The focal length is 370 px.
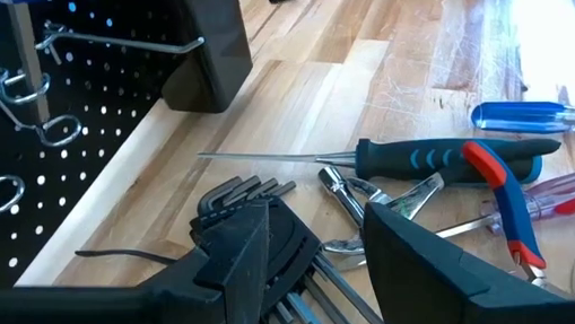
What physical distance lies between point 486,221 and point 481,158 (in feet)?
0.164

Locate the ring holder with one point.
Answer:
(20, 93)

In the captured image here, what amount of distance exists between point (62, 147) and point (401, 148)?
243 millimetres

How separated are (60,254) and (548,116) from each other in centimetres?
38.9

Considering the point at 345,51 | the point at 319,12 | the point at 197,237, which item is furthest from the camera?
the point at 319,12

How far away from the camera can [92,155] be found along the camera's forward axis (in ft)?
0.918

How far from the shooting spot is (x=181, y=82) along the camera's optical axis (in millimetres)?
321

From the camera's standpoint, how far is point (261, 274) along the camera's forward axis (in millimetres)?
92

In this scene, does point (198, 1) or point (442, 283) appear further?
point (198, 1)

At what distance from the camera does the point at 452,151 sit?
0.822 ft

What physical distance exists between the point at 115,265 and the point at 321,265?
0.492 feet

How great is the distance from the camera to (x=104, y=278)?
0.256 m

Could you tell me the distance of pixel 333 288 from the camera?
0.232 meters

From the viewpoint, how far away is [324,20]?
471 millimetres

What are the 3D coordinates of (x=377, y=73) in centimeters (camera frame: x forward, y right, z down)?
(37.8, 9.2, -9.1)

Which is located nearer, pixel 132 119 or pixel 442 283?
pixel 442 283

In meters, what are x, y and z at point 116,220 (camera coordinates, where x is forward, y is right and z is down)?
(0.291, -0.139, 0.048)

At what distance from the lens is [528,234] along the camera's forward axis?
8.33 inches
